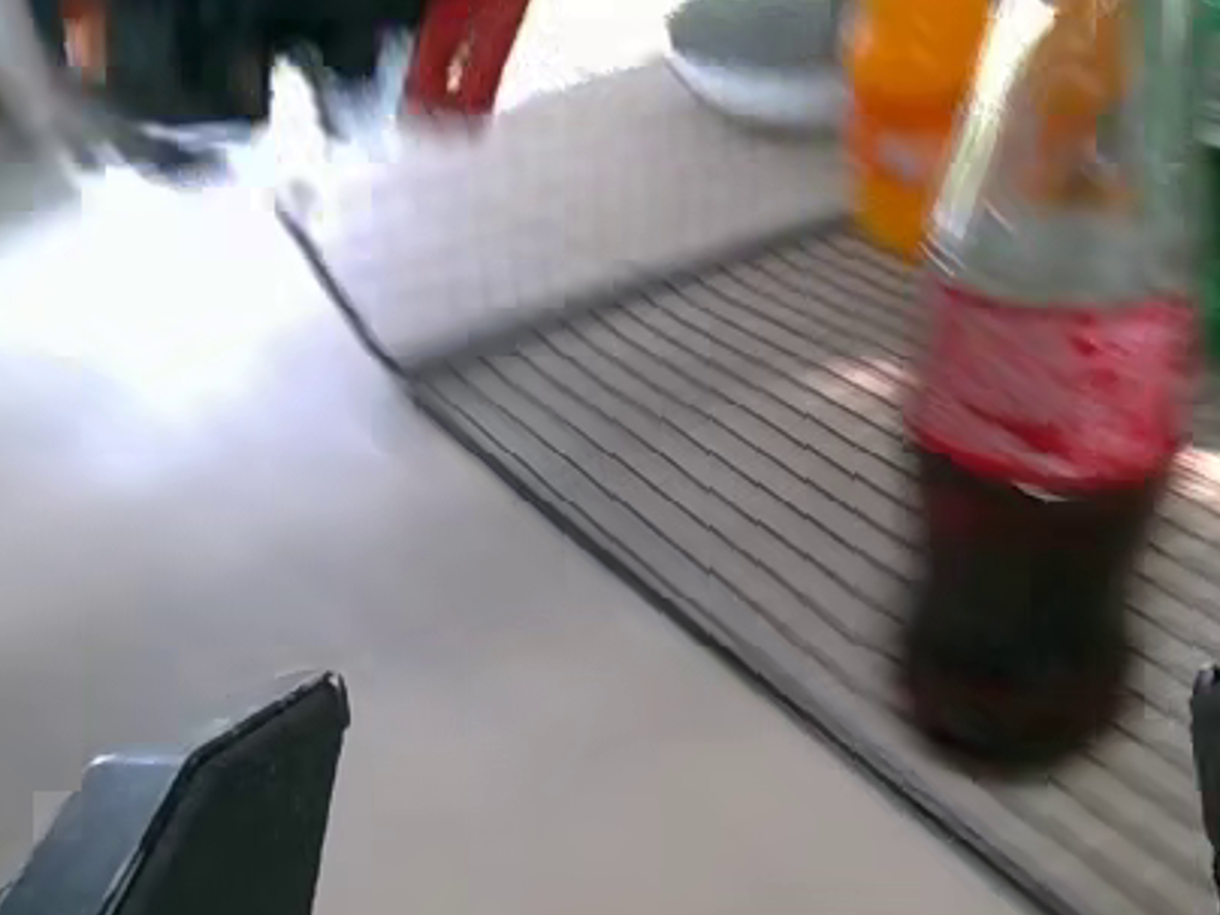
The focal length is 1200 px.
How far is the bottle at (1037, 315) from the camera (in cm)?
21.0
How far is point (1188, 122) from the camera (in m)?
0.20
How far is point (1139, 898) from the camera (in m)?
0.23
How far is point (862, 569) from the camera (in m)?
0.33
